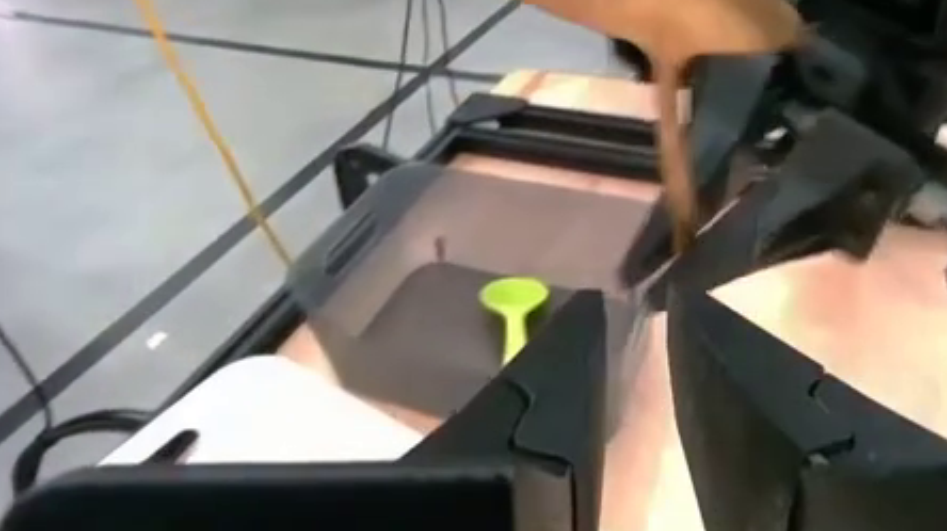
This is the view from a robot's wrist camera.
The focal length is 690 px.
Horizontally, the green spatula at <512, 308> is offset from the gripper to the left.
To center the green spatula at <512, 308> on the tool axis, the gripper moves 0.04 m to the left and 0.16 m down.
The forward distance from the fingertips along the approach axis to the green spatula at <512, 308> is 0.28 m.
